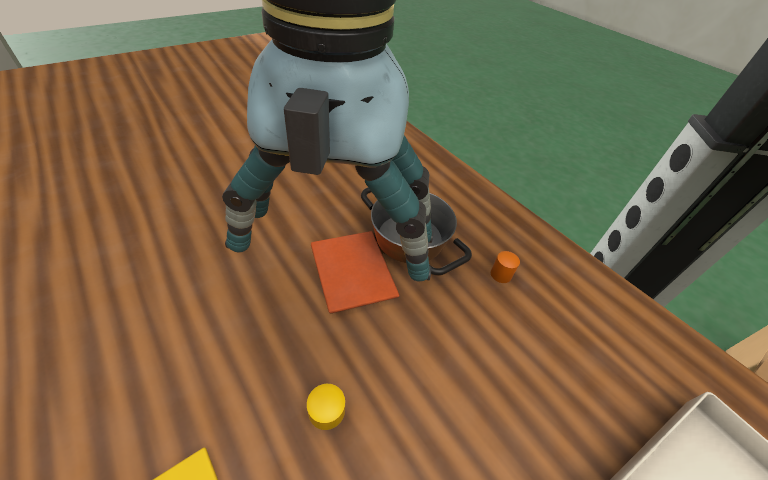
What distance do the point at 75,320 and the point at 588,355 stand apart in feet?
2.120

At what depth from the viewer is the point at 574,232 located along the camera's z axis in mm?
1813

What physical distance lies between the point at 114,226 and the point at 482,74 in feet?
10.097

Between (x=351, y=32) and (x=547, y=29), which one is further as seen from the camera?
(x=547, y=29)

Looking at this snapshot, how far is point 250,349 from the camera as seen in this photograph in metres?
0.444

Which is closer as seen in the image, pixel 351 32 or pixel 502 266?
pixel 351 32

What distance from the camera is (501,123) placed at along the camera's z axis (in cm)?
250.1

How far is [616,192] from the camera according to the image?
2.066m

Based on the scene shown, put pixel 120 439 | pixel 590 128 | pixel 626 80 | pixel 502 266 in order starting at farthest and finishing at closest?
pixel 626 80 → pixel 590 128 → pixel 502 266 → pixel 120 439

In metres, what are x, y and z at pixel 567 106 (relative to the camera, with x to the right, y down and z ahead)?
(1.379, -1.003, 2.756)

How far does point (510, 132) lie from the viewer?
242.8 centimetres

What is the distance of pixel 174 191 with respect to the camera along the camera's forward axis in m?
0.623

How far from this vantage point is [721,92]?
3.173 metres

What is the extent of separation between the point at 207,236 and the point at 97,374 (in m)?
0.222

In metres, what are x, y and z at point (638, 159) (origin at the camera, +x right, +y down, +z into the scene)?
(1.612, -0.510, 2.323)

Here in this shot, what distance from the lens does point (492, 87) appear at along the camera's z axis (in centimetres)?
288.1

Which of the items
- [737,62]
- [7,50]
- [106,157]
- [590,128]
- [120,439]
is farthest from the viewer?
[737,62]

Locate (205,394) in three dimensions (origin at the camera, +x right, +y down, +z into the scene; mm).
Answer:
(-197, 170, 405)

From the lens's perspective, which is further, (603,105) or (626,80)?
(626,80)

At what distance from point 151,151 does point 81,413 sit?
482mm

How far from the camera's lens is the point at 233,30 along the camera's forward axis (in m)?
3.271

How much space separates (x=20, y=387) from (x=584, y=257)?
0.753 m

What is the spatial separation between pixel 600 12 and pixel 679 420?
5.183 meters
